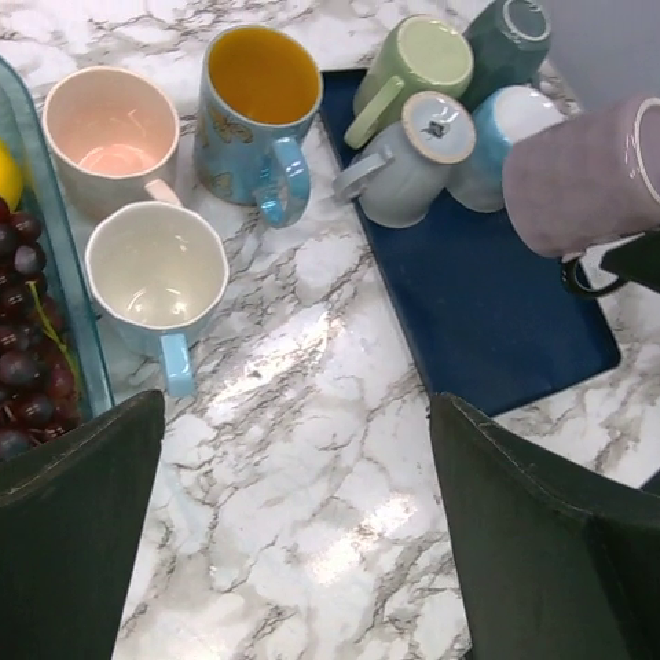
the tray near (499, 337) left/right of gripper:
Right.
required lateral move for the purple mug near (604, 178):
Right.
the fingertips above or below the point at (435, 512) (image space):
Above.
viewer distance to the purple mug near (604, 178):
31.6 centimeters.
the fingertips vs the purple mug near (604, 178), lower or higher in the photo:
Lower.
